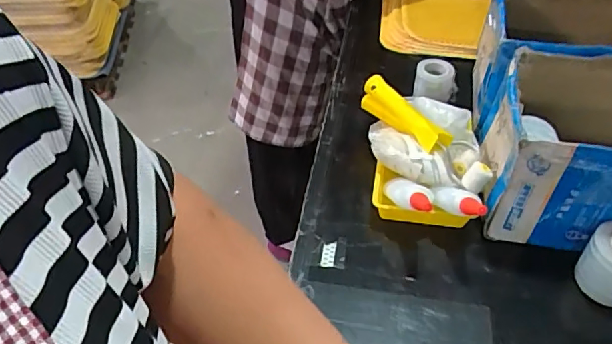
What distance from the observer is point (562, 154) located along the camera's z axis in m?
0.47

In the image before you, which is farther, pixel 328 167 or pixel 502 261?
pixel 328 167

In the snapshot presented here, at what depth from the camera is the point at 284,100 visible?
1.11 m

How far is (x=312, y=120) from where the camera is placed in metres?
1.17

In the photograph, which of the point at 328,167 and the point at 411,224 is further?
the point at 328,167

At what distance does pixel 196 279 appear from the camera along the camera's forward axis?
0.36 meters

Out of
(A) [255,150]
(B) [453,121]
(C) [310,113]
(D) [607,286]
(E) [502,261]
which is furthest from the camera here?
(A) [255,150]

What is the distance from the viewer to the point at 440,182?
599mm

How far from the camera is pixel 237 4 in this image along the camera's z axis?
104.8 centimetres

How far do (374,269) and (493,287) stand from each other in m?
0.13

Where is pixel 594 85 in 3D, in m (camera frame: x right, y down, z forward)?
(0.335, -0.101, 0.590)

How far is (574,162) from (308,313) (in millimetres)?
290

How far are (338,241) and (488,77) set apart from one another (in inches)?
10.97

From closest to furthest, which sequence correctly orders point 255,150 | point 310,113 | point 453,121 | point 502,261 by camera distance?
point 502,261, point 453,121, point 310,113, point 255,150

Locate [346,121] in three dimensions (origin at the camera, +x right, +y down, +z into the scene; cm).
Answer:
(5.9, -7.2, 74.1)

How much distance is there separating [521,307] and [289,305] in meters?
0.28

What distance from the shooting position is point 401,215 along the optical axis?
0.59 meters

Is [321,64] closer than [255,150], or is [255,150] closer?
[321,64]

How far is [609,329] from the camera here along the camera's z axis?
1.677ft

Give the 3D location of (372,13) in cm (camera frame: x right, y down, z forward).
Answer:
(11.9, -28.4, 93.0)

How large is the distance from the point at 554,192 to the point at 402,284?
0.18 meters

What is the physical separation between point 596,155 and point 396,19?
556 millimetres

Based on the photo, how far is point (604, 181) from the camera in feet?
1.60
